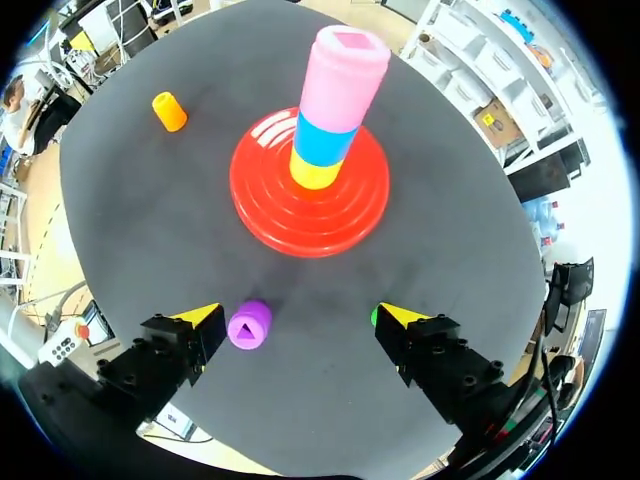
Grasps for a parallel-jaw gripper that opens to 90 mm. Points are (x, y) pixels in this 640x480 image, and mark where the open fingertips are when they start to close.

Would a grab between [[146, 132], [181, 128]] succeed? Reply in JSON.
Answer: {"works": false, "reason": "slips"}

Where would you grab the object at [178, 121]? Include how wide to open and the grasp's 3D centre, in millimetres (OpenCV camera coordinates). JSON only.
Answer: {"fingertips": [[155, 126], [187, 102]], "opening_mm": 51, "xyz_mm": [-174, -152, 196]}

